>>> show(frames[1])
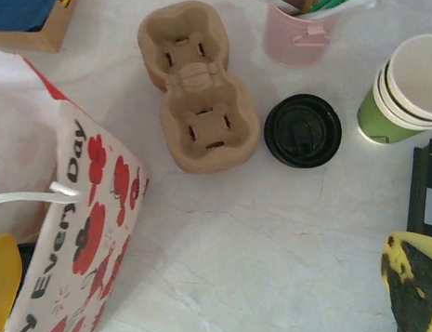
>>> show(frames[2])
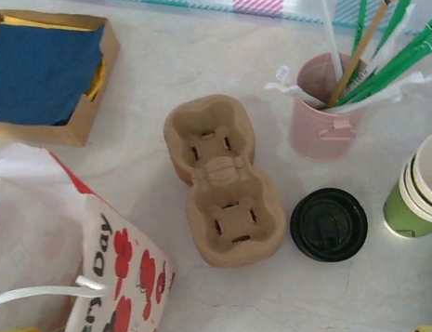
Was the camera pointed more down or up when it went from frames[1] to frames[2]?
up

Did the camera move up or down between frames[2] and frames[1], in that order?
down

